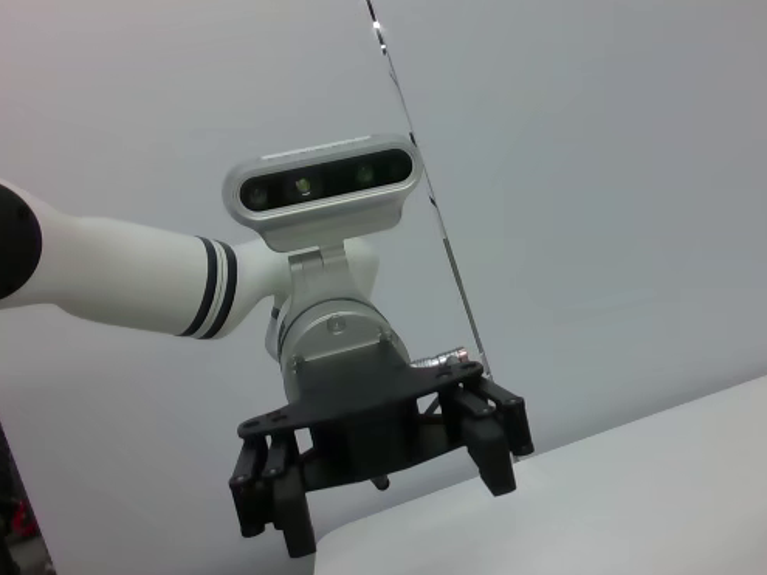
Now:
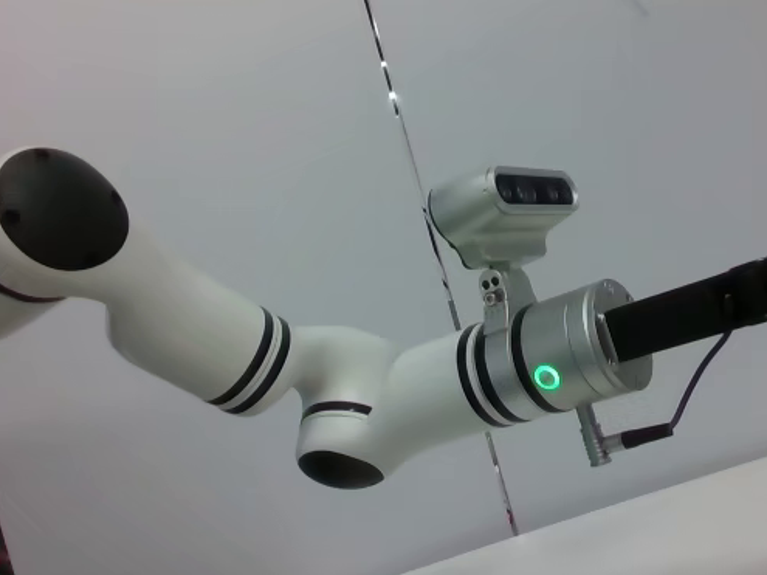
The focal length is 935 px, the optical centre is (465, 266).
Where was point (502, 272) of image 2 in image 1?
moved
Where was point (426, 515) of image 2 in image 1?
hidden
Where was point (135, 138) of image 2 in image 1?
[121, 82]
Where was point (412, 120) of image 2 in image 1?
[398, 53]
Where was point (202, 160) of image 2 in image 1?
[189, 101]
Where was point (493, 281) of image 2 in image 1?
moved
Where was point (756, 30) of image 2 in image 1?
out of view
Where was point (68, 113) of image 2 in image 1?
[53, 59]
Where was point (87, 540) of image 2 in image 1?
[101, 476]
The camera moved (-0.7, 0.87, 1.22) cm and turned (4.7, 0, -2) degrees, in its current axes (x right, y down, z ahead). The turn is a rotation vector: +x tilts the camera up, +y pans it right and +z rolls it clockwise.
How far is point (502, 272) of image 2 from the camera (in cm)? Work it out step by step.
Match in image 1: it moved, so can't triangulate
Depth by eye ≈ 54.0 cm
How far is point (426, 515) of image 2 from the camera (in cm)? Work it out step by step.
Match in image 1: hidden, so can't triangulate
Depth by eye ≈ 91.3 cm
